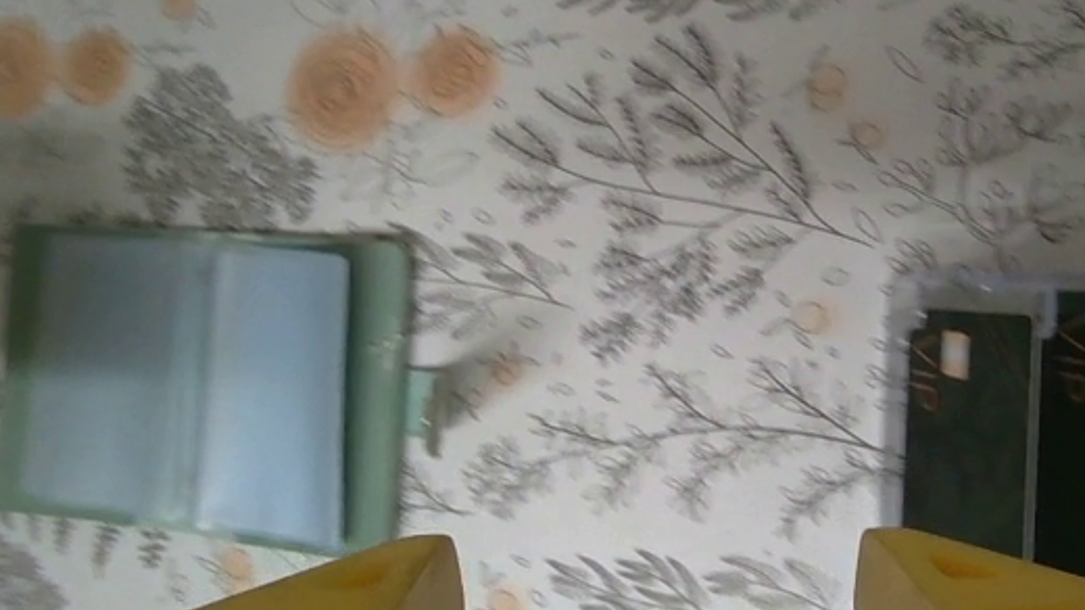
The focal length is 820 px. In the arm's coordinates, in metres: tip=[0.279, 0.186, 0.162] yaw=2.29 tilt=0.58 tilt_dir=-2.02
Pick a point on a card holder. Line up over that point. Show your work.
Card holder: pixel (195, 385)
Where the gripper would land: (780, 425)
Gap right in the image ≈ -0.201 m
Gap up in the image ≈ 0.013 m
Image right, in the arm's axes = (cos(yaw), sin(yaw)) = (cos(2.29), sin(2.29)) = (-0.659, 0.752)
Image up, in the arm's axes = (-sin(yaw), cos(yaw)) = (-0.752, -0.659)
Move = gap right * image right + gap up * image up = -0.201 * (-0.659, 0.752) + 0.013 * (-0.752, -0.659) = (0.123, -0.160) m
Goal = tip + move = (0.279, 0.186) + (0.123, -0.160) = (0.402, 0.026) m
Length of the move = sqrt(0.123^2 + (-0.160)^2) = 0.202 m
Lined up before moving (within 0.02 m)? 0.202 >= 0.02, so no
